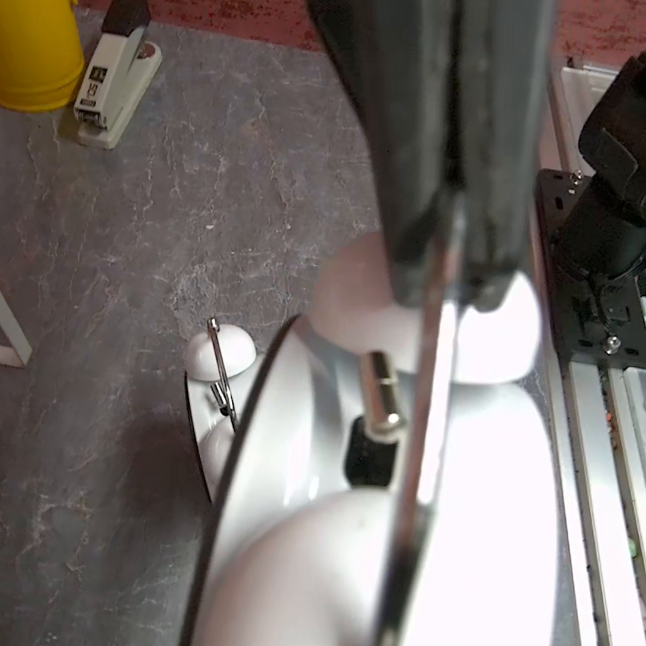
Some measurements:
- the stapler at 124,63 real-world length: 0.148 m.
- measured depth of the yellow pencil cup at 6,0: 0.421 m.
